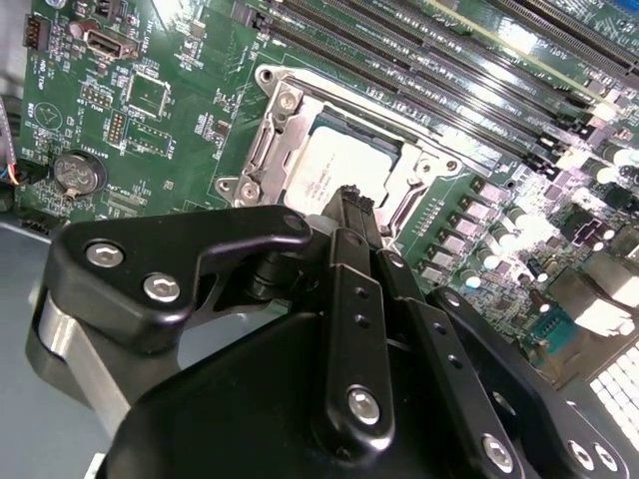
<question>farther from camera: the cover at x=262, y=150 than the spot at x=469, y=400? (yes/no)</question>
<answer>yes</answer>
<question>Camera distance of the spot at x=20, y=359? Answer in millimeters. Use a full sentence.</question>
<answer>The distance between the lens and the spot at x=20, y=359 is 151 millimeters.</answer>
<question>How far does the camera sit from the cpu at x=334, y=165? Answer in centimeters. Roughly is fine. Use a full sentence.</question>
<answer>From where the picture was taken, the cpu at x=334, y=165 is about 18 centimeters away.</answer>
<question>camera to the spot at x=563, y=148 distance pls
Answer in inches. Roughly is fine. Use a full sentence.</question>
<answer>From the viewpoint of this photo, the spot at x=563, y=148 is 7 inches away.</answer>
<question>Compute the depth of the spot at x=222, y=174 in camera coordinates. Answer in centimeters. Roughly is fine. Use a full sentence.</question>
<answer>The spot at x=222, y=174 lies at roughly 19 centimeters from the camera.</answer>
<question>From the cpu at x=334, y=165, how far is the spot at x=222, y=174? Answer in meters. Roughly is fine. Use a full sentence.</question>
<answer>In the real scene, the cpu at x=334, y=165 and the spot at x=222, y=174 are separated by 0.06 meters, point to point.</answer>
